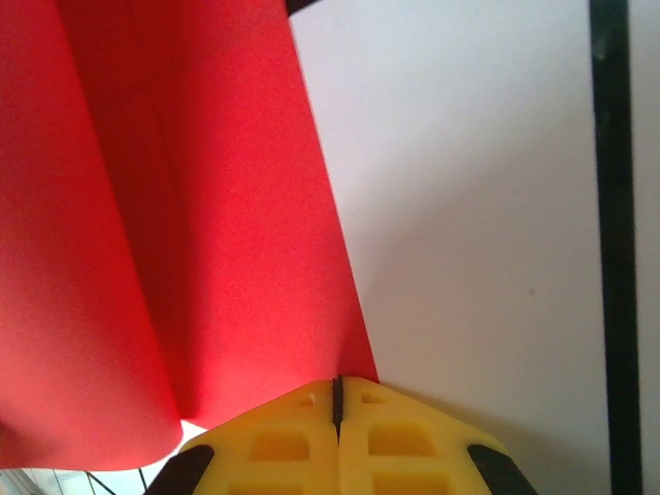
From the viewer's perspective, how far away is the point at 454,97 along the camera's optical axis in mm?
61

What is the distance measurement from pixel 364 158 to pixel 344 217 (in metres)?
0.012

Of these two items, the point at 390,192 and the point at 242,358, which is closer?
the point at 390,192

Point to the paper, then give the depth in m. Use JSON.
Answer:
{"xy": [207, 206], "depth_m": 0.104}

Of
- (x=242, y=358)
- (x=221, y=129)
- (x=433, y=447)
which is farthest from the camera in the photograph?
(x=242, y=358)

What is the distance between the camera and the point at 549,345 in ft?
0.207

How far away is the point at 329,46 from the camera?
7.1 centimetres

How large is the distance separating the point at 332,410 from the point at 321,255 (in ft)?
0.101

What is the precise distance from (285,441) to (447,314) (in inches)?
1.44

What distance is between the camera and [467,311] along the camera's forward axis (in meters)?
0.070

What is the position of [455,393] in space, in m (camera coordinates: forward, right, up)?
(0.076, 0.024, -0.027)

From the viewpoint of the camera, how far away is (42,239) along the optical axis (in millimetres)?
94

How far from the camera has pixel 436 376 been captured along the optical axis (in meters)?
0.078

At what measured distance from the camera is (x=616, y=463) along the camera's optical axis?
0.062 metres

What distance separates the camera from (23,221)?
0.295ft

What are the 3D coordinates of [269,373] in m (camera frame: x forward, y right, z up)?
(0.109, -0.016, -0.033)

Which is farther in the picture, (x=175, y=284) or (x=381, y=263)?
(x=175, y=284)

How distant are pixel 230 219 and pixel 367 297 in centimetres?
4.0
